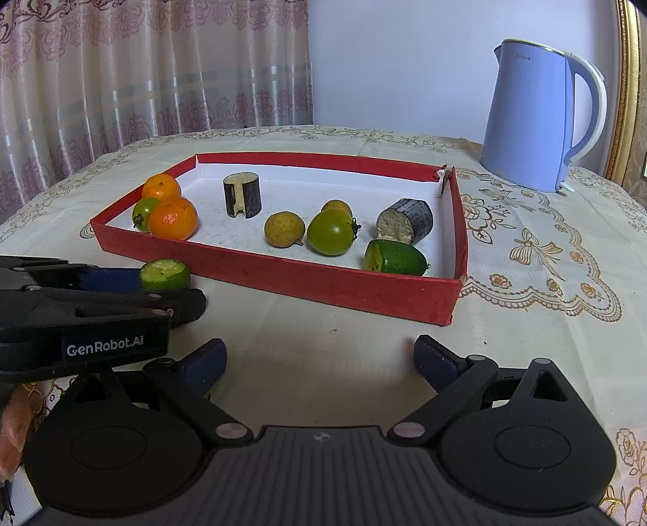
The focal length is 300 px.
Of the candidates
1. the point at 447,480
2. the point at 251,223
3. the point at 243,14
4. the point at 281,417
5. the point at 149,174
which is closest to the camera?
the point at 447,480

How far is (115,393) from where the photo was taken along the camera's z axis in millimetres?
63

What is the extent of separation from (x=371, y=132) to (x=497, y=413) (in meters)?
0.606

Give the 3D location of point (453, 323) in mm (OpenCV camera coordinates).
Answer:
(81, 33, 170)

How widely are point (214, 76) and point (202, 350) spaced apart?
3.635 ft

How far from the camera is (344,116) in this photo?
3.903 ft

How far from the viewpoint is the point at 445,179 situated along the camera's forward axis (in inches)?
11.19

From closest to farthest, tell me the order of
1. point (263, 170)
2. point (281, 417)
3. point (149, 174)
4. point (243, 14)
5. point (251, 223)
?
1. point (281, 417)
2. point (251, 223)
3. point (263, 170)
4. point (149, 174)
5. point (243, 14)

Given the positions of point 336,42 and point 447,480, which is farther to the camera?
point 336,42

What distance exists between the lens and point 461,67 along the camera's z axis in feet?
2.620

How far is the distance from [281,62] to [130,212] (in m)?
1.166

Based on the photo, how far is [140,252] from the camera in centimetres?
21.7

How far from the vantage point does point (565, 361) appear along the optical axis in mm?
135

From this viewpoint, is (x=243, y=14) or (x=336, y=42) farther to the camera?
(x=336, y=42)

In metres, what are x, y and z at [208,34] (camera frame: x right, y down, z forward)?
(-0.392, -0.819, 0.772)

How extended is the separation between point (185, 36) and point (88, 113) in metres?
0.426

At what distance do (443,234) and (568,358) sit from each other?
14.4 centimetres

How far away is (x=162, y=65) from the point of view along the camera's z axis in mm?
757

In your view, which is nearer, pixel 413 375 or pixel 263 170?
pixel 413 375

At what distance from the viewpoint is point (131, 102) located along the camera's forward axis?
0.742 m

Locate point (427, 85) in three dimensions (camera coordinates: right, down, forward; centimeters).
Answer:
(39.2, -67.1, 91.4)

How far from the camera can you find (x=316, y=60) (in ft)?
3.638

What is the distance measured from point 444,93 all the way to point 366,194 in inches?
35.39
